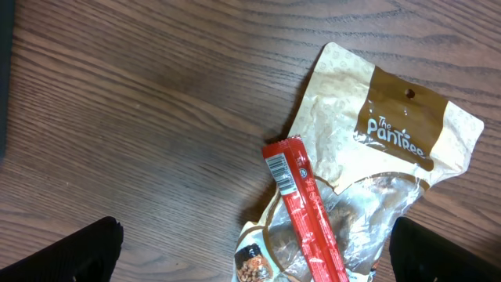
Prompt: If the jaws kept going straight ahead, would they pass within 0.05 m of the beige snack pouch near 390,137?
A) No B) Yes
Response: A

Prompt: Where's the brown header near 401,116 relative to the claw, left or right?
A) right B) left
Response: A

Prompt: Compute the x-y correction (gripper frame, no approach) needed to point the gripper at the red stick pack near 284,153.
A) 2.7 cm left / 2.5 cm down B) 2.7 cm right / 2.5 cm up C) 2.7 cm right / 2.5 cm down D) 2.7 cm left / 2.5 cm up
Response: C

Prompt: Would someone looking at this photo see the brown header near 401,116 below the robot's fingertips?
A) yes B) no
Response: B

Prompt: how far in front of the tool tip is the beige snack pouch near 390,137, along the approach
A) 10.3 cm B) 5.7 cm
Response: A

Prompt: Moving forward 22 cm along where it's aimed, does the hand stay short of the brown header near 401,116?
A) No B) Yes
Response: A

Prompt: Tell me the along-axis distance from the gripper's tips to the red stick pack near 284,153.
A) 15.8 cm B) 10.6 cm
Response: B

